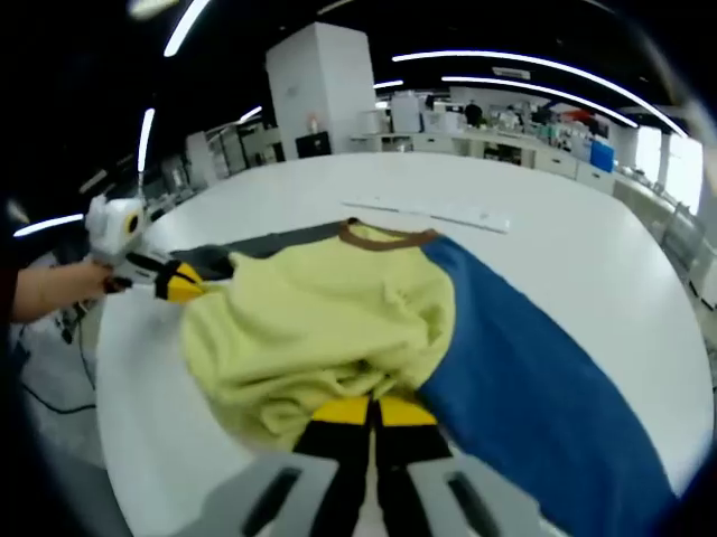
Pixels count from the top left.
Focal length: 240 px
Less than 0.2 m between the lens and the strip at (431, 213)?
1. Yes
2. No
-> 2
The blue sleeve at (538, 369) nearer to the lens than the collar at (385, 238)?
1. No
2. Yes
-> 2
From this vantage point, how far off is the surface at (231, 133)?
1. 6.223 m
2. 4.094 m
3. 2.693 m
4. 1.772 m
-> 2
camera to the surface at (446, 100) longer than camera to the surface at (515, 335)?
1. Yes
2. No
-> 1
